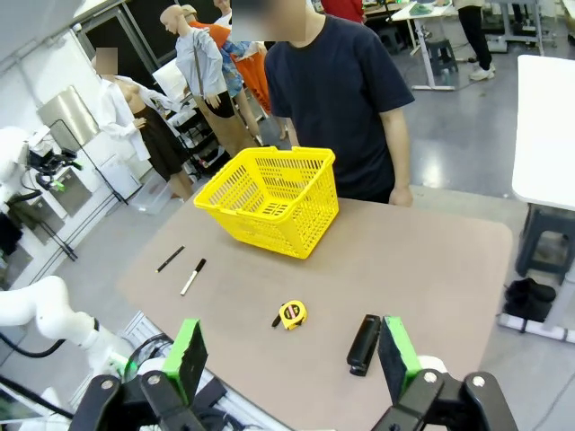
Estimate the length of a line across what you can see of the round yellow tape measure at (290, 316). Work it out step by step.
True size ≈ 6.9 cm
Edge pixels: (285, 328), (299, 301)
Size in pixels = √((299 - 285)² + (328 - 301)²) = 30 px
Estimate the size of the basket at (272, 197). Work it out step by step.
True size ≈ 39.5 cm
Edge pixels: (194, 202), (337, 202)
Size in pixels = 337 - 194 = 143 px
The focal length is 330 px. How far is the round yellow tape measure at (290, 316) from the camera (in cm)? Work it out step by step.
Depth = focal length × true size / size in pixels = 330 × 6.9 / 30 = 75.9 cm
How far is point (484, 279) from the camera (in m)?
0.584
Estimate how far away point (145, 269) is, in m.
1.094
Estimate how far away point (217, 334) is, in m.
0.765
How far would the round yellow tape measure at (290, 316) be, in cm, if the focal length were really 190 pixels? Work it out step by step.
Depth = focal length × true size / size in pixels = 190 × 6.9 / 30 = 43.7 cm
